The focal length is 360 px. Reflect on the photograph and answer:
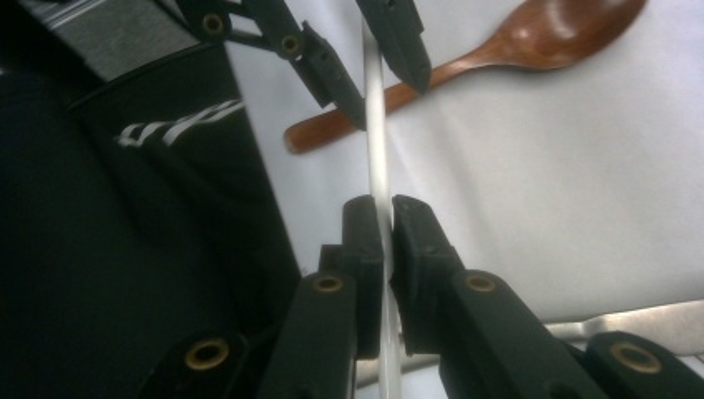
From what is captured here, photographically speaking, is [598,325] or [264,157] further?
[264,157]

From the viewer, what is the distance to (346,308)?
6.1 cm

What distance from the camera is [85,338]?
0.193 meters

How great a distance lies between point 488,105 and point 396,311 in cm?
13.3

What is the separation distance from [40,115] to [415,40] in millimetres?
237

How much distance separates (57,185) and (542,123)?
267mm

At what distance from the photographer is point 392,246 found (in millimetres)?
92

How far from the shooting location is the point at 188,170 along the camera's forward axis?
0.809 ft

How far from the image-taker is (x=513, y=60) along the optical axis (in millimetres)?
173

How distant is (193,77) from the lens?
0.343 metres

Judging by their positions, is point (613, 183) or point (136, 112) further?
point (136, 112)

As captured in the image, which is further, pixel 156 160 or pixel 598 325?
pixel 156 160

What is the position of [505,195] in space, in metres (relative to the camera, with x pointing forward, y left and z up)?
(0.174, -0.075, 0.002)

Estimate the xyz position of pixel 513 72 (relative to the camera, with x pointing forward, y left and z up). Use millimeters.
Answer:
(184, -83, 65)

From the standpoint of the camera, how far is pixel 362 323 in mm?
73

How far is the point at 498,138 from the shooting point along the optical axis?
17.9 centimetres

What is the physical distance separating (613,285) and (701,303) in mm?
28
